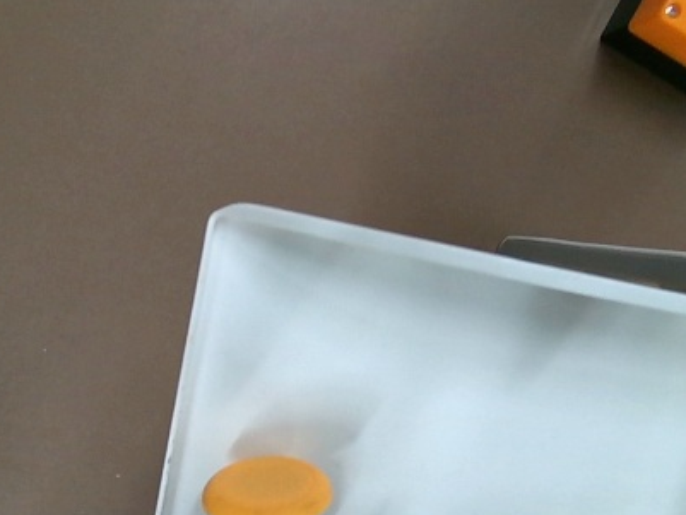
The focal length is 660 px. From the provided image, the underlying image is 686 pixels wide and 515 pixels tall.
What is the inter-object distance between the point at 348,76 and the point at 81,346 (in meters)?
0.237

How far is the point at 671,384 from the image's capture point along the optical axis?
225 millimetres

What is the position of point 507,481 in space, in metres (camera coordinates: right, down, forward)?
(0.056, 0.076, 0.223)

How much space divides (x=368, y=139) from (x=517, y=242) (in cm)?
11.3

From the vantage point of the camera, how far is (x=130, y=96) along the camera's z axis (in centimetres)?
39.8

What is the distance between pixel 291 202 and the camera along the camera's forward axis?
41.8 cm

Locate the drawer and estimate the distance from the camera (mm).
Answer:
(527, 385), 219 mm

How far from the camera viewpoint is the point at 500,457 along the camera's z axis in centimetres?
22.1

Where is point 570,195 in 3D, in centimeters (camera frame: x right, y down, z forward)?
(14.8, -4.0, 44.3)

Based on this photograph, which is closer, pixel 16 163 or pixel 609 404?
pixel 609 404

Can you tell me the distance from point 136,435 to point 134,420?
0.011 m

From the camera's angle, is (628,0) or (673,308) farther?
(628,0)

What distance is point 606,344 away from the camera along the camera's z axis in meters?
0.220

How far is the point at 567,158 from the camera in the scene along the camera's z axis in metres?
0.440

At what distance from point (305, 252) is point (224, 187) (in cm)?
22.2

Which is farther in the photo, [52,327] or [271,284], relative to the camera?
[52,327]

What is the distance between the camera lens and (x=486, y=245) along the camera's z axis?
438mm

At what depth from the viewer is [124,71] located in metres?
0.395
